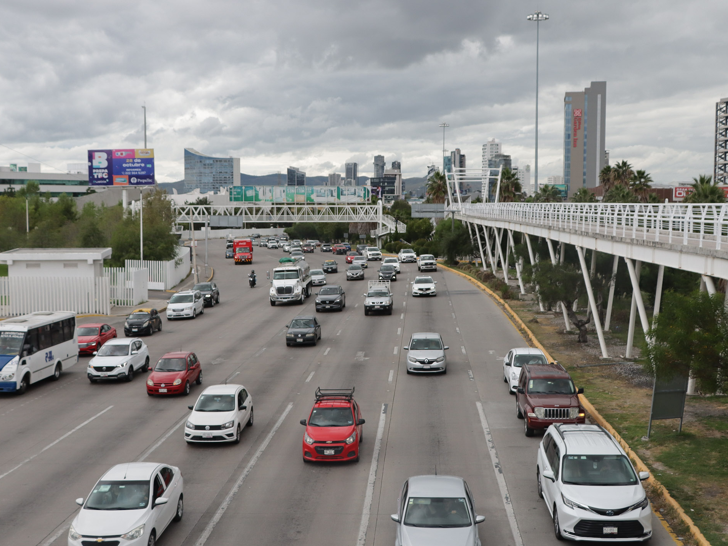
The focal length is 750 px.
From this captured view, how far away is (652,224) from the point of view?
3062 cm

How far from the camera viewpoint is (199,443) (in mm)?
20278

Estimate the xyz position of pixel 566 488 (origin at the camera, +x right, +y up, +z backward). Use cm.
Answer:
(368, -395, -1434)

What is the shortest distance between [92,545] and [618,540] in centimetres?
914

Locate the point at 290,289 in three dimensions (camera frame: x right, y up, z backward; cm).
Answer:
(-543, -120, -5453)

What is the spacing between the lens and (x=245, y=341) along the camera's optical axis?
38.9 metres

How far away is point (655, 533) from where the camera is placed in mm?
14889

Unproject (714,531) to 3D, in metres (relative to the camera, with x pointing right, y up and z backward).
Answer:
(6.52, -4.82, -14.89)

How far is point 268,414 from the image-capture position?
23956mm

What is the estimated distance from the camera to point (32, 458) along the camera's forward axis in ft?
63.3

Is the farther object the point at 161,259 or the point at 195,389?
the point at 161,259

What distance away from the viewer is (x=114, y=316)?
49.1 metres

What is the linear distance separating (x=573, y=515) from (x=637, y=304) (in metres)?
20.9

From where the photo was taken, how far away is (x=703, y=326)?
1760cm

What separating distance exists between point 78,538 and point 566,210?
3427cm

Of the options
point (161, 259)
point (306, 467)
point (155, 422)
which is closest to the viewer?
point (306, 467)

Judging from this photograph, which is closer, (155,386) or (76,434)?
(76,434)

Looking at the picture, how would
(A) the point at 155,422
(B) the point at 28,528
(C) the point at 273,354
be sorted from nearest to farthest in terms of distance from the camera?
(B) the point at 28,528
(A) the point at 155,422
(C) the point at 273,354

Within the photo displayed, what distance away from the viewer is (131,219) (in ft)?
252

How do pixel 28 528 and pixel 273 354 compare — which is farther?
pixel 273 354

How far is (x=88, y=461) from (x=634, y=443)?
14.5 metres

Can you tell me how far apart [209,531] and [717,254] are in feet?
46.4

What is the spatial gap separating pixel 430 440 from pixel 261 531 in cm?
749
